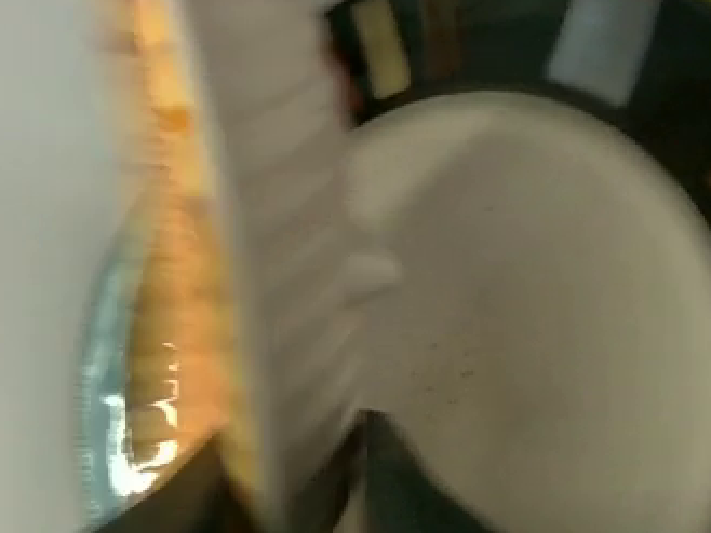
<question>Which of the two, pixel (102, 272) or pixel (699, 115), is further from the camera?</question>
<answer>pixel (102, 272)</answer>
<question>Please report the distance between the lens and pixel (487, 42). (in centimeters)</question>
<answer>22.7 cm</answer>
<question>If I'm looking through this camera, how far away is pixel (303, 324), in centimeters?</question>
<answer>13.8 cm</answer>
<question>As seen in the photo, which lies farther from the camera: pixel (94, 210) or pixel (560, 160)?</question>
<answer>pixel (94, 210)</answer>
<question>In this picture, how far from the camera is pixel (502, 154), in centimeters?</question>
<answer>23.0 cm</answer>
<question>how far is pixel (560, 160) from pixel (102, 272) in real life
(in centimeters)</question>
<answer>17.8 cm</answer>
